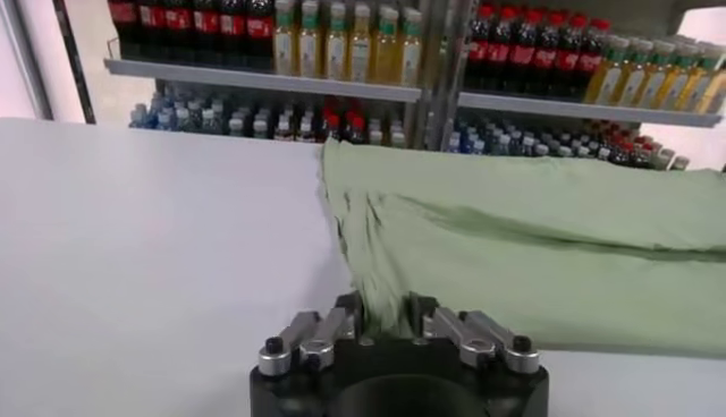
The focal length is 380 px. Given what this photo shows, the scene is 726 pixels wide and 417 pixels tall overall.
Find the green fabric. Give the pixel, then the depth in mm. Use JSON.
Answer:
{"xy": [533, 227], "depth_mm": 314}

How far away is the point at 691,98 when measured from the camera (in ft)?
3.817

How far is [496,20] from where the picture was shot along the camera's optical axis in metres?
1.050

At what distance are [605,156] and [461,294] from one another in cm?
125.1

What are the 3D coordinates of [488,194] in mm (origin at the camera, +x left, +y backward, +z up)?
(-124, -371, 20)

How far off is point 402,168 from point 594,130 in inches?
50.74

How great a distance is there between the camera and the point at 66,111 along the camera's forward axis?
1724 millimetres

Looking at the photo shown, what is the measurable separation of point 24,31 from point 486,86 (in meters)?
1.855

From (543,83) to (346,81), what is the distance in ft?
1.978

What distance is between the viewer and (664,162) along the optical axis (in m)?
1.250

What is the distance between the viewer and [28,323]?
0.192 meters

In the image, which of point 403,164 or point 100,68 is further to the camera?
point 100,68

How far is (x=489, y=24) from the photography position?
1.046 metres

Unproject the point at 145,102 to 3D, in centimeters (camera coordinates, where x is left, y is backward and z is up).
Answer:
(92.7, -158.4, 47.7)

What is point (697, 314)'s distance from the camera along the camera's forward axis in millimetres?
244

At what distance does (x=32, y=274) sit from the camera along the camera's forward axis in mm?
221

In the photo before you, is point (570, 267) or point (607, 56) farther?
point (607, 56)

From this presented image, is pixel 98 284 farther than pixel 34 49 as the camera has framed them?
No
